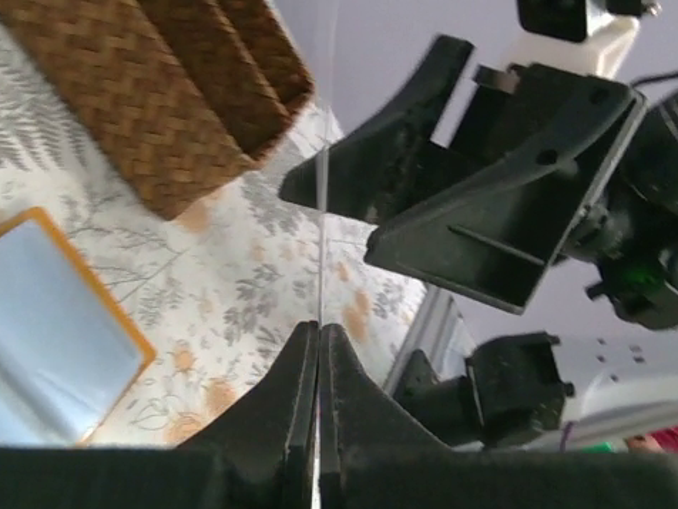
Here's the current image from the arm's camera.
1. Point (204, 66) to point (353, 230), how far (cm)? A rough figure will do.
29 cm
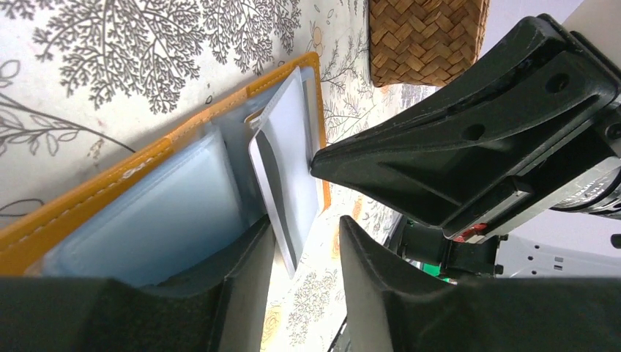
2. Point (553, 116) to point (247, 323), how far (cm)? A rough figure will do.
13 cm
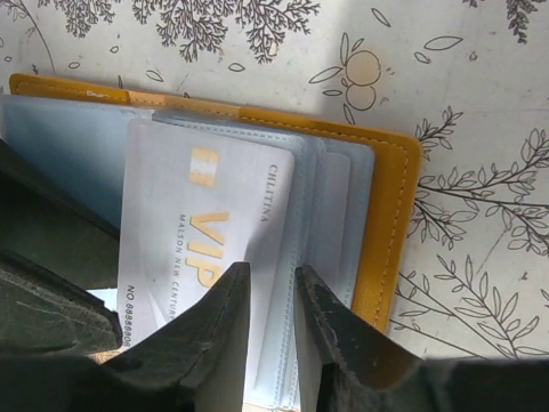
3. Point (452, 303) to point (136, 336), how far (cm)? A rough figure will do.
11 cm
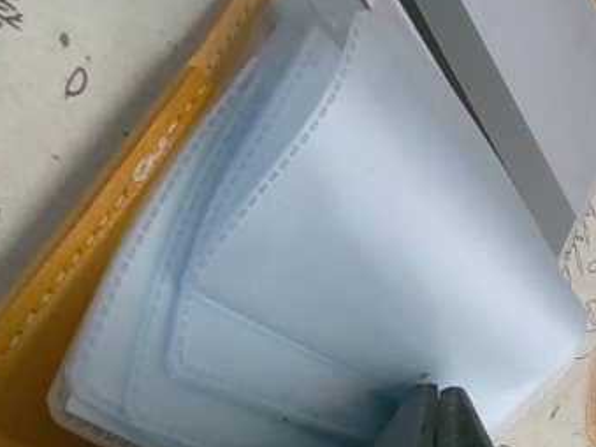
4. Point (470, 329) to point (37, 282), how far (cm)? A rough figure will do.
8 cm
